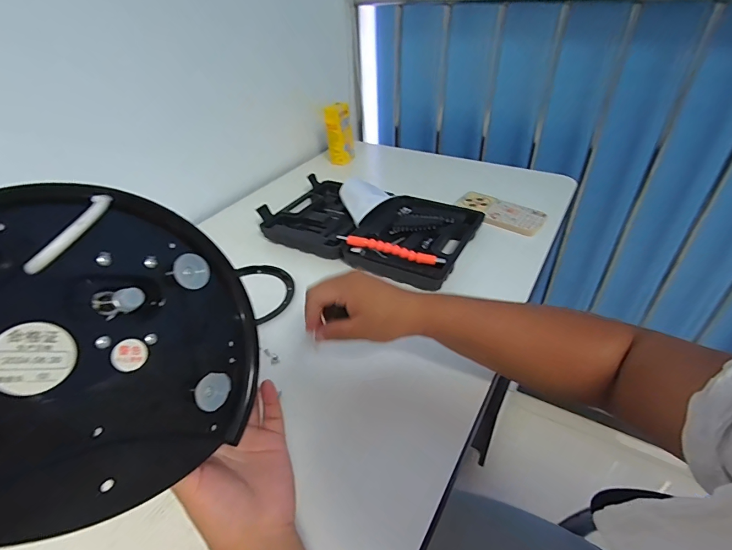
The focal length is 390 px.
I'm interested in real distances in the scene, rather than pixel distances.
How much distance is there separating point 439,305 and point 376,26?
1018 millimetres

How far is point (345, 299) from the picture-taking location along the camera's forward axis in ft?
1.17

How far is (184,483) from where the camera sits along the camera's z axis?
258 millimetres

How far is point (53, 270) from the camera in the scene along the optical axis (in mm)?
225

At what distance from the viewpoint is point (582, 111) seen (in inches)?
42.62

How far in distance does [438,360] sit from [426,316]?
0.13 meters

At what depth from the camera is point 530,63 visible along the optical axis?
95.5 cm

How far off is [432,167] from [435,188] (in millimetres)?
86

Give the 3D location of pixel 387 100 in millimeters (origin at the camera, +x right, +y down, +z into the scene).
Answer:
(63, -521, 1169)

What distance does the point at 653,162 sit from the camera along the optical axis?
1.11 metres

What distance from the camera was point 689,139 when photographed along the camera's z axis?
1.01m

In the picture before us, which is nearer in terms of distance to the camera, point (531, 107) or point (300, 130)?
point (531, 107)

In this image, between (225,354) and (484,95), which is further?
(484,95)

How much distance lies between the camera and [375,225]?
2.238ft

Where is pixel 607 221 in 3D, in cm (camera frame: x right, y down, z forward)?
(79.2, -17.6, 128.6)

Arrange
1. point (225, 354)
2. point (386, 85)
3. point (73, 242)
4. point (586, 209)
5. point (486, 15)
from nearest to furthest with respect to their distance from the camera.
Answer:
point (73, 242)
point (225, 354)
point (486, 15)
point (386, 85)
point (586, 209)

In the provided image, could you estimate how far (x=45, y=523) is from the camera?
7.82 inches

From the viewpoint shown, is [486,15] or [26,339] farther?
[486,15]

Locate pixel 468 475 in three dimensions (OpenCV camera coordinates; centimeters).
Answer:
(28.4, 55.4, 108.4)

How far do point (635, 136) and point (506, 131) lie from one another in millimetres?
353

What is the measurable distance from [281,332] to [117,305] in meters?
0.28

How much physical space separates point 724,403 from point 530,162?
0.98 m

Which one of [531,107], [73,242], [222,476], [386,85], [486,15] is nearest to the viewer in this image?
[73,242]
